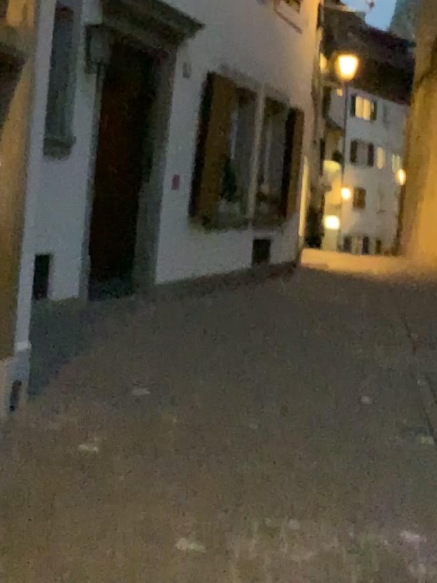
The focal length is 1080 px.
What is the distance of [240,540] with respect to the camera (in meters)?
4.10

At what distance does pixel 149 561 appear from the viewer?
3795 millimetres

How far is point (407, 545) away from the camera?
426 cm

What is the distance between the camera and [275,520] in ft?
14.4
